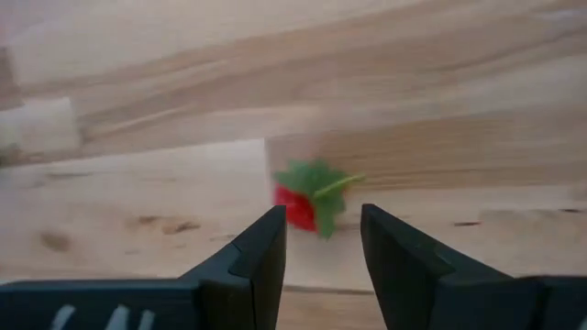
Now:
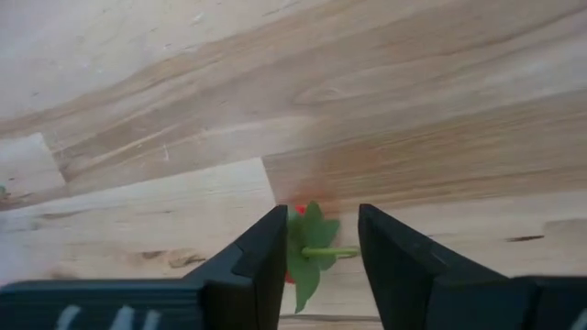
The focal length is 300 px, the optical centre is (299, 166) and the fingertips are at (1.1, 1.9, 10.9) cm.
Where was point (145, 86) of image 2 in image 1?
[175, 67]
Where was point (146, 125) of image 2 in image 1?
[169, 100]
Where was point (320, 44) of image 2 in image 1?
[328, 52]
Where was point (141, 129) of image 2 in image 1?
[164, 103]
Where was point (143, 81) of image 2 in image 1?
[173, 63]
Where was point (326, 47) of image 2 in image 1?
[332, 54]
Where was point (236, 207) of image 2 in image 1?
[233, 180]
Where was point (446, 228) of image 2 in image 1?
[406, 211]
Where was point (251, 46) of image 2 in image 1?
[271, 47]
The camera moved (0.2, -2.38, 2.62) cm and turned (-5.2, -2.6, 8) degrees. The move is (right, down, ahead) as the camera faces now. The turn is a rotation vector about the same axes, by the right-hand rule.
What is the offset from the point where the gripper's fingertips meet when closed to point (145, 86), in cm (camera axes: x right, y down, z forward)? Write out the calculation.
Same point in image 1: (175, 67)
Lens distortion: small
Without the rotation = (175, 67) rotated by (5.2, 2.6, -8) degrees = (172, 56)
Parallax in y = 56 - 86 = -30 px
Pixels from centre = 56 - 166 = -110 px
Depth = (focal length × move down - pixels from centre × move ahead) / parallax = (300 × (-2.38) - (-110) × 2.62) / (-30) = (-714 - (-288.2)) / (-30) = -425.8 / (-30) = 14.2 cm
Right of the camera = (x - centre x) × depth / focal length = (145 - 299) × 14.2 / 300 = -7.3 cm
Down from the camera = (y - centre y) × depth / focal length = (86 - 166) × 14.2 / 300 = -3.8 cm
Offset = (right, down, depth) - fingertips = (-7.3, -3.8, 14.2) - (1.1, 1.9, 10.9) = (-8.4, -5.7, 3.3) cm
Is that point where the fingertips would close? no
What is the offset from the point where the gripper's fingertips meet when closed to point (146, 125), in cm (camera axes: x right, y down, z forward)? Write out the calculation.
Same point in image 1: (169, 100)
Lens distortion: small
Without the rotation = (169, 100) rotated by (5.2, 2.6, -8) degrees = (172, 91)
Parallax in y = 91 - 125 = -34 px
Pixels from centre = 91 - 166 = -75 px
Depth = (focal length × move down - pixels from centre × move ahead) / parallax = (300 × (-2.38) - (-75) × 2.62) / (-34) = (-714 - (-196.5)) / (-34) = -517.5 / (-34) = 15.2 cm
Right of the camera = (x - centre x) × depth / focal length = (146 - 299) × 15.2 / 300 = -7.8 cm
Down from the camera = (y - centre y) × depth / focal length = (125 - 166) × 15.2 / 300 = -2.1 cm
Offset = (right, down, depth) - fingertips = (-7.8, -2.1, 15.2) - (1.1, 1.9, 10.9) = (-8.9, -4.0, 4.3) cm
Is that point where the fingertips would close? no
